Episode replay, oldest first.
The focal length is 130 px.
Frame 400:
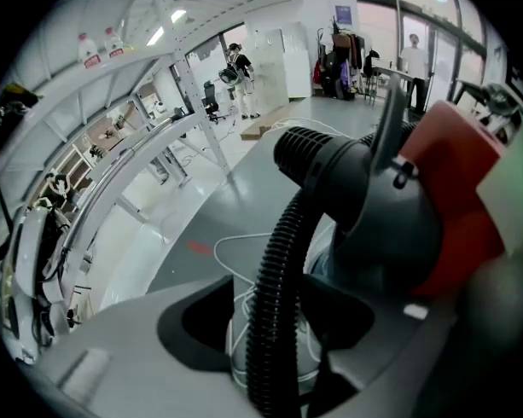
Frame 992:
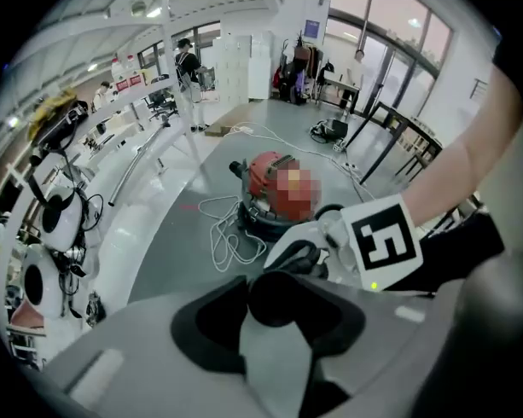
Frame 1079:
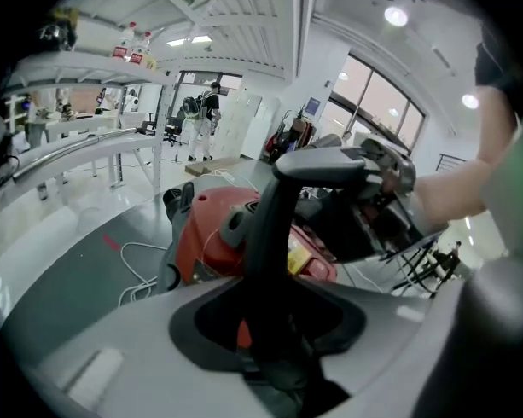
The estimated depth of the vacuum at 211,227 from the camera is 0.15 metres.
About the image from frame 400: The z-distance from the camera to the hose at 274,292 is 0.07 metres.
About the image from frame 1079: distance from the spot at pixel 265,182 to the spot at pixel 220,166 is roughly 0.92 metres
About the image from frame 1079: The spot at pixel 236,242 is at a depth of 0.13 metres.
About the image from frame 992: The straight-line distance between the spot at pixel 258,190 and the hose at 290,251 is 0.30 metres.
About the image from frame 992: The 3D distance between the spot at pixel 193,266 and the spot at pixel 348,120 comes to 3.76 metres.
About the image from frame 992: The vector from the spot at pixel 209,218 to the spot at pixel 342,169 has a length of 1.33 metres.
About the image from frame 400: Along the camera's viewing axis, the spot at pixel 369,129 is 0.89 metres out.
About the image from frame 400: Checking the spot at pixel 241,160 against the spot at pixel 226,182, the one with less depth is the spot at pixel 226,182.
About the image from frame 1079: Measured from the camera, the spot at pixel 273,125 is 3.18 metres away.
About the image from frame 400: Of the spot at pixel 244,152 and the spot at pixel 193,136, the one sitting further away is the spot at pixel 193,136.
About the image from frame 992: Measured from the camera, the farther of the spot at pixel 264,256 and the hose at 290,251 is the spot at pixel 264,256.
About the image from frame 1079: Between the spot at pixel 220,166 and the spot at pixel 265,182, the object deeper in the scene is the spot at pixel 220,166.
